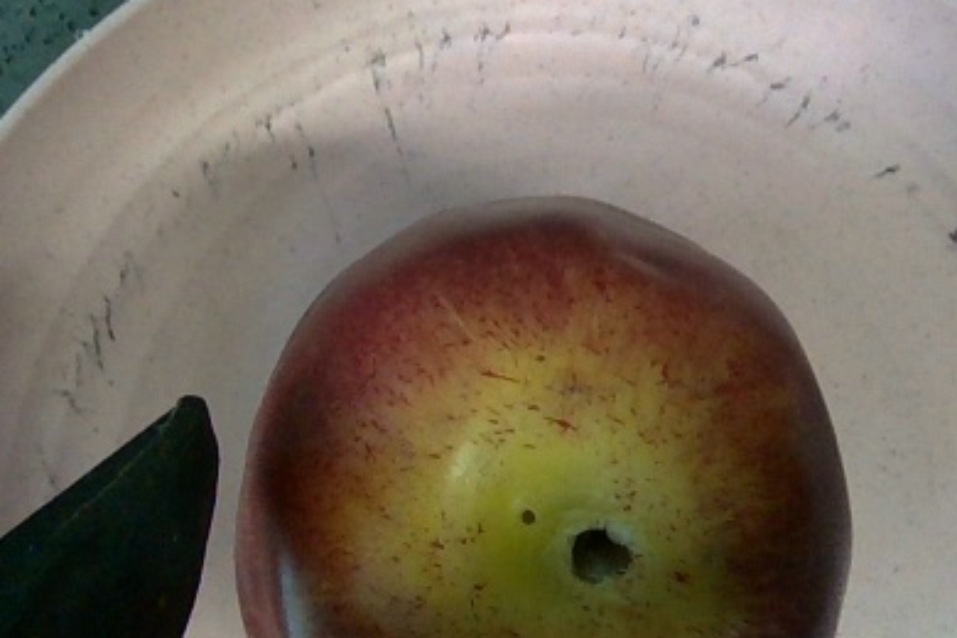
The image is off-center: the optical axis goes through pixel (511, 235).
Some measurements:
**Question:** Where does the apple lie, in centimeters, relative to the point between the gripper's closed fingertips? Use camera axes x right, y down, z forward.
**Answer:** [-0.6, 0.7, -0.5]

